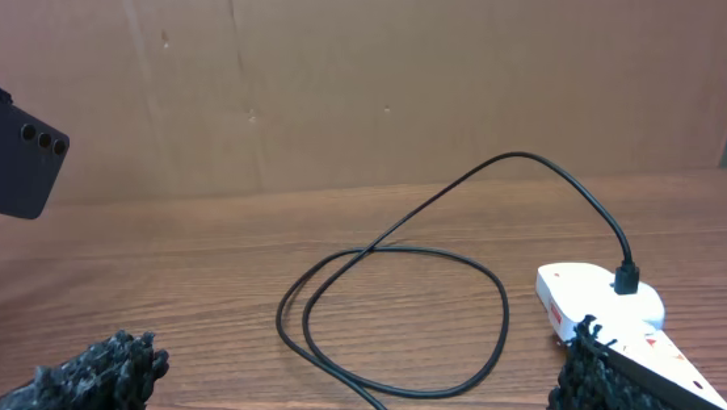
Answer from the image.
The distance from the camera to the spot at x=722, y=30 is 53 cm.
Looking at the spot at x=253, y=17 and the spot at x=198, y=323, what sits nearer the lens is the spot at x=198, y=323.
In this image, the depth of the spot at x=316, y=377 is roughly 33 cm.
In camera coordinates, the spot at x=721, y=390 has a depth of 29 cm.
